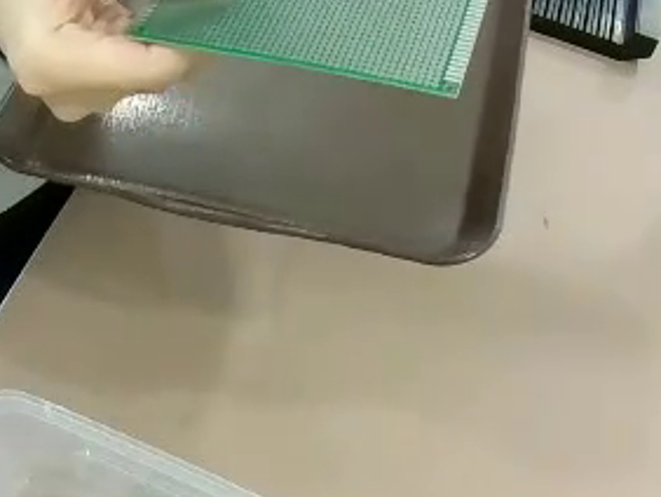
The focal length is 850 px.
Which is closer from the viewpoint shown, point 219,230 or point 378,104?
point 378,104

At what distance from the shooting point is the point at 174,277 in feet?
2.269

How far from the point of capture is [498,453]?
63.5 cm

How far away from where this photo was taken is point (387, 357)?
67.2 centimetres

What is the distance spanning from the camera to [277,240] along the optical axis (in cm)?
72.3

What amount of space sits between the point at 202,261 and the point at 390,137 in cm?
25.4

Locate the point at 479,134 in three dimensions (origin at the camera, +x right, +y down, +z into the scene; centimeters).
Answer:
(9.1, -7.0, 51.1)

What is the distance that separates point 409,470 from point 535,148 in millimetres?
361

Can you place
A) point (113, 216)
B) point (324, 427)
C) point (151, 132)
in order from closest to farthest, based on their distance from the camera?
point (151, 132), point (324, 427), point (113, 216)

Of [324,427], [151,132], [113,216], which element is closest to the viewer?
[151,132]

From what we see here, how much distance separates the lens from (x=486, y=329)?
2.287 feet

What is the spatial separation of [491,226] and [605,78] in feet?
1.691

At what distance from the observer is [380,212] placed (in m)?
0.479

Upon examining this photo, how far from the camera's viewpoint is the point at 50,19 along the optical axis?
0.357 m

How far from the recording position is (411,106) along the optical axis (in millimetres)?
521

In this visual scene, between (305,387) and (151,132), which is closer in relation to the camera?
(151,132)

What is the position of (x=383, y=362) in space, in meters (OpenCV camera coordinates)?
(0.043, 0.090, 0.669)

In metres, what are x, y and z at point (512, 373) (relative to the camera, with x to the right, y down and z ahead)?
(0.149, 0.101, 0.676)

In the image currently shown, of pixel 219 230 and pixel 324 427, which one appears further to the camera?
pixel 219 230

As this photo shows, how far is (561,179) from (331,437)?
0.353m

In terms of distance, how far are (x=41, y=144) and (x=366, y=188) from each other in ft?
0.659

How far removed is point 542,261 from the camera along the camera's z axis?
744 millimetres

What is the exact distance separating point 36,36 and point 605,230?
0.579 metres
